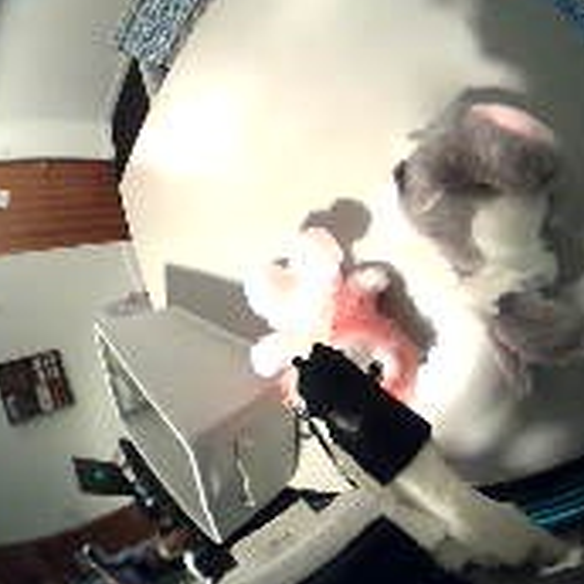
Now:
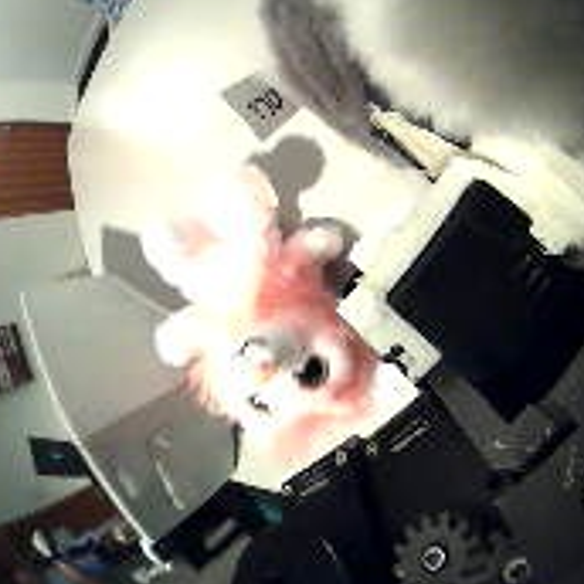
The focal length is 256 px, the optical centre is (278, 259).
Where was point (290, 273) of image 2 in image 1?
[353, 304]
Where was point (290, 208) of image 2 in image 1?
[348, 255]
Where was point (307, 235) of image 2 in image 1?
[361, 276]
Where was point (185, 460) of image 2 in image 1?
[257, 460]
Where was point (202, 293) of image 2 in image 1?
[285, 323]
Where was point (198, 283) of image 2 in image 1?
[284, 315]
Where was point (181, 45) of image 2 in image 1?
[238, 111]
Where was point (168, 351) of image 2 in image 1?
[259, 365]
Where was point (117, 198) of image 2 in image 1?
[183, 239]
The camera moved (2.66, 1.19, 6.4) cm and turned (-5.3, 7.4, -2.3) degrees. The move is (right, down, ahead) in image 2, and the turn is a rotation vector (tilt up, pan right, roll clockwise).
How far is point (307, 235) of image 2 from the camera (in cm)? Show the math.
In image 1: (361, 276)
Lens distortion: small
With the camera's turn undone = (361, 276) rotated by (5.3, -7.4, 2.3) degrees = (325, 255)
Disparity in y = 255 - 235 = 20 px
Pixels from centre = 255 - 259 = -4 px
Depth = (focal length · move down - pixels from centre · move ahead) / disparity = (256 · 1.19 - (-4) · 6.4) / 20 = (304.64 - (-25.6)) / 20 = 330.24 / 20 = 16.5 cm
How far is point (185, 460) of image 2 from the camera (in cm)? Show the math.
In image 1: (257, 460)
Lens distortion: too large to triangulate
Depth by eye ≈ 20.8 cm
